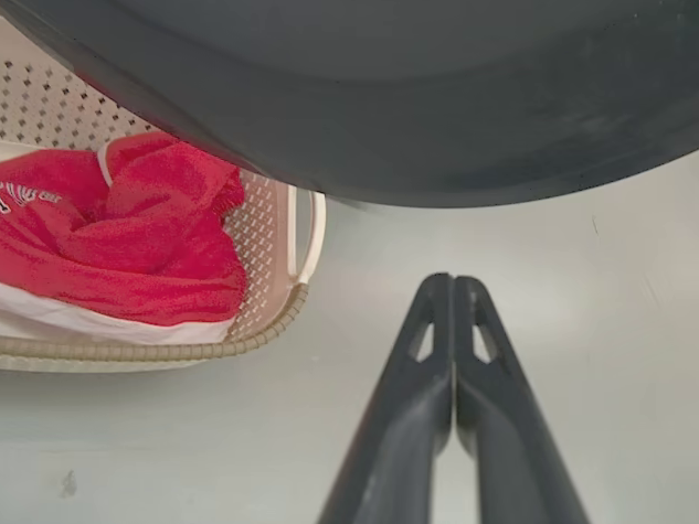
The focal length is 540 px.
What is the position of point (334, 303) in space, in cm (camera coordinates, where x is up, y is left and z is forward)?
(-4.1, 1.2, 54.4)

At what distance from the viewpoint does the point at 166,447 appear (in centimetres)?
41.4

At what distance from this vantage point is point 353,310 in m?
0.555

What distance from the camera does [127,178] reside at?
1.239 feet

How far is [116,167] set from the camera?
0.389 m

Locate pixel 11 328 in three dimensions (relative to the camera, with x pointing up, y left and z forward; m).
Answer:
(-0.033, 0.170, 0.313)

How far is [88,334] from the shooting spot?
333mm

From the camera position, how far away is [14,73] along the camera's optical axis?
366 millimetres

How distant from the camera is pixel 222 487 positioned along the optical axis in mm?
426

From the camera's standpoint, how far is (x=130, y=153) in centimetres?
39.2

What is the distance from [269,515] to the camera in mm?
438

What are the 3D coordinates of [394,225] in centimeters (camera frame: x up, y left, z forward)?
(4.2, -5.4, 62.9)
